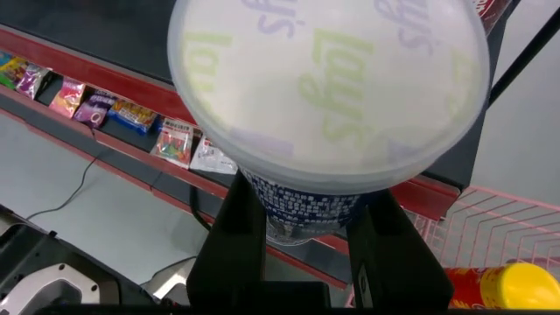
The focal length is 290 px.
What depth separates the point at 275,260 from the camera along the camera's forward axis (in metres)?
1.156

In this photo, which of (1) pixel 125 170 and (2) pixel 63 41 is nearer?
(2) pixel 63 41

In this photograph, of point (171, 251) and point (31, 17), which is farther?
point (171, 251)

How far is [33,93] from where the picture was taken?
0.918 m

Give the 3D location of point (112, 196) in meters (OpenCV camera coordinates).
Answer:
(-0.763, 0.173, 1.315)

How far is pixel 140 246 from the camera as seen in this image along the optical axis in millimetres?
1214

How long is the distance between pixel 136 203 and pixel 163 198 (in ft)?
0.493

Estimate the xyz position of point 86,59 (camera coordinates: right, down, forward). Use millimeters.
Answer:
(-257, -134, 381)

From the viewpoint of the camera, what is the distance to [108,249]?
123.0cm

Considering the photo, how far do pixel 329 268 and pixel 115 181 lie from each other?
1043 millimetres

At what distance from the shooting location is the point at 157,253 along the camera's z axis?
47.02 inches

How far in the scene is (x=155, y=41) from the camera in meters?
0.377

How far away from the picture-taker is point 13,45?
44.2cm

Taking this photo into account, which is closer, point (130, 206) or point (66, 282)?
point (66, 282)

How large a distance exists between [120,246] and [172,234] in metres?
0.241

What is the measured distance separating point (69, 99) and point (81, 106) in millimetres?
47

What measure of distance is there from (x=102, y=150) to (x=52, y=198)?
33.8cm

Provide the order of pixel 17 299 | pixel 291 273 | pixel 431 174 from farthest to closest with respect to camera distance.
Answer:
pixel 291 273 → pixel 17 299 → pixel 431 174

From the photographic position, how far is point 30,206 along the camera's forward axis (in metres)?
1.361

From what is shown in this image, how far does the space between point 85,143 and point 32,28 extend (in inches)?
42.43

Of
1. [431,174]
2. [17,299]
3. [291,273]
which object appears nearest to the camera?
[431,174]

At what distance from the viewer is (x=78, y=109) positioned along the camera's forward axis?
2.925ft

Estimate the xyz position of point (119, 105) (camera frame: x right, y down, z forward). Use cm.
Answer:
(-48.0, -16.2, 86.2)
